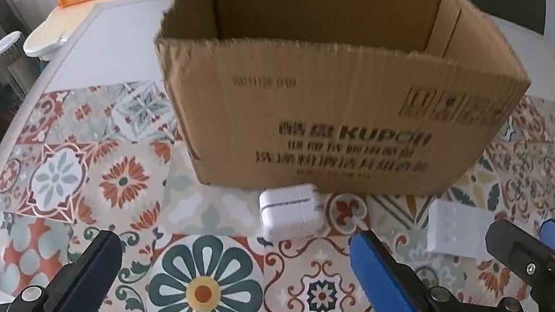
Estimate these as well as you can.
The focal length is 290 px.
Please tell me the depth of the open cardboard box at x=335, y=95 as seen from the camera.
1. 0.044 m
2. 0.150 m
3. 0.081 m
2
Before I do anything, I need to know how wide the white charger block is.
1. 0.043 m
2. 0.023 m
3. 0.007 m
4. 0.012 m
1
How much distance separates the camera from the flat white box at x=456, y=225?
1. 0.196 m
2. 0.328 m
1
